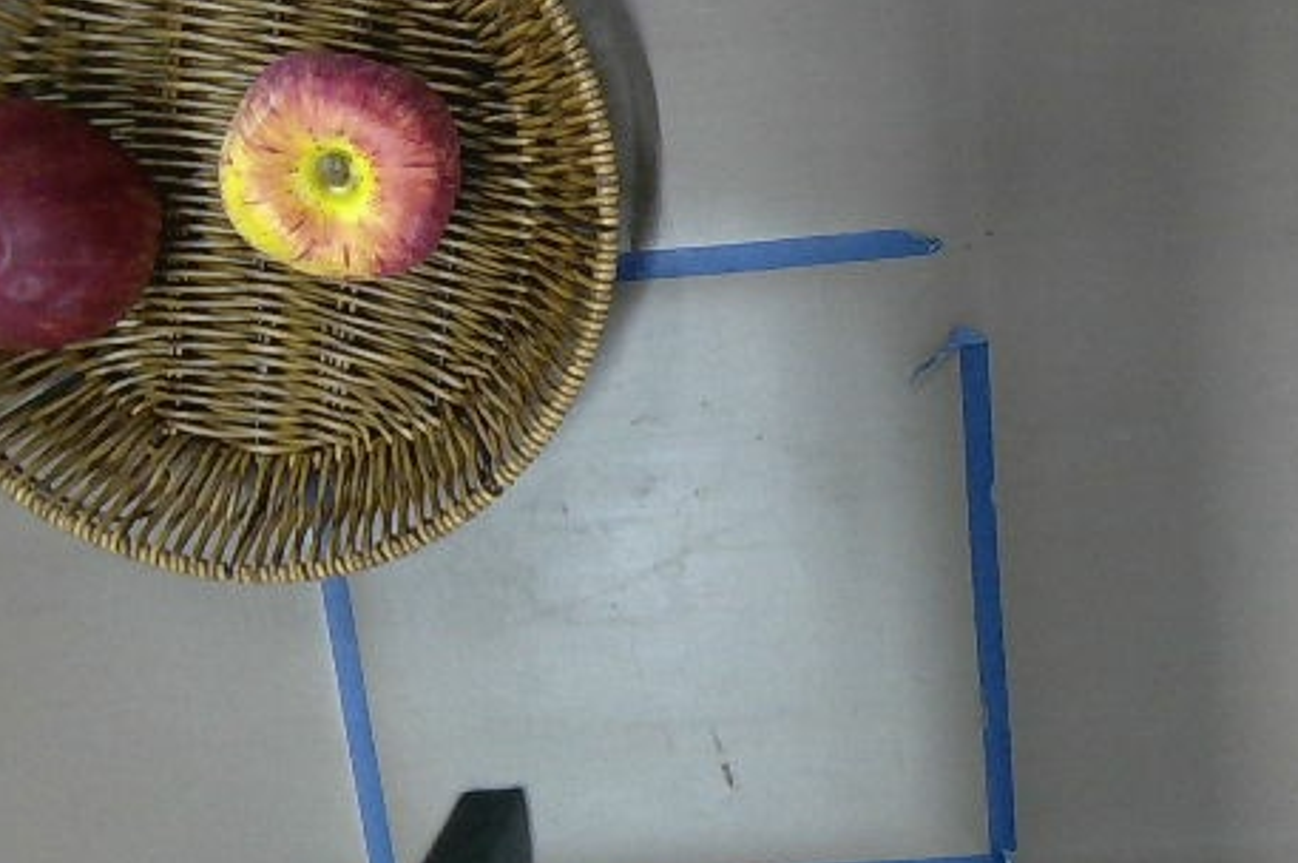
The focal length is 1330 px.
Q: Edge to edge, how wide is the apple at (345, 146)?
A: approximately 0.066 metres
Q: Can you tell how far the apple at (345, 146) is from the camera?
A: approximately 0.387 metres
